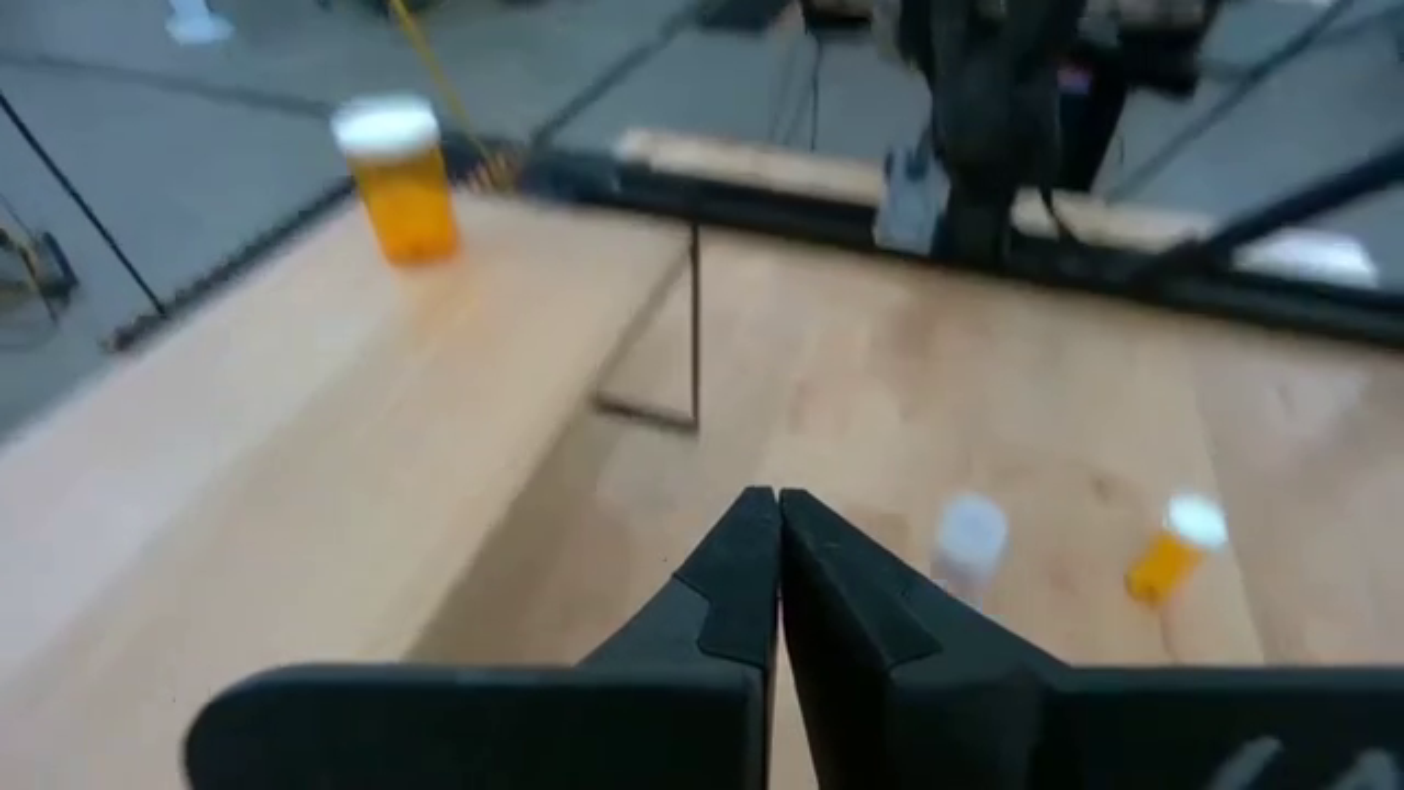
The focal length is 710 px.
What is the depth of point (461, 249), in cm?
37.1
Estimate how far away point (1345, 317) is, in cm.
55.1
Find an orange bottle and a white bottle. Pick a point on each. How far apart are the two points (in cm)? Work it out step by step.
Orange bottle: pixel (387, 123), depth ~ 32.3 cm
White bottle: pixel (972, 529), depth ~ 35.4 cm
Gap in the image plane ~ 33.8 cm
Depth gap = 35.4 - 32.3 = 3.1 cm
Total distance = sqrt(gap in the image plane**2 + depth gap**2) = sqrt(33.8**2 + 3.1**2) = 33.9 cm
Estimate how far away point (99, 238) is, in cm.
215.3
